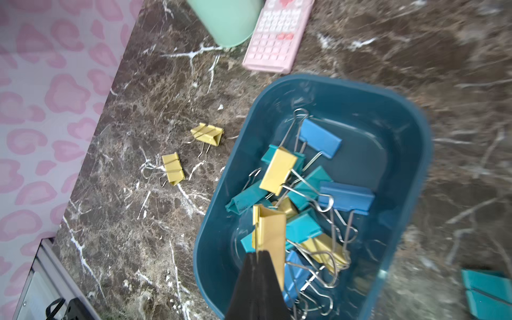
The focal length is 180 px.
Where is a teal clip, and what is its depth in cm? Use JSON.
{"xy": [246, 199], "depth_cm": 21.3}
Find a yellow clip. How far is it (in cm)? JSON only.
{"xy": [207, 134], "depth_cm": 28.9}
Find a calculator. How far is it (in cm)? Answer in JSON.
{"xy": [272, 48], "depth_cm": 27.1}
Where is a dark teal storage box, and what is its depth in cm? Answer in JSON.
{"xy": [381, 160], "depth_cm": 20.1}
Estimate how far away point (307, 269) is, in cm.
19.5
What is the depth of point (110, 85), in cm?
51.0
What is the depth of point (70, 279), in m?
0.395
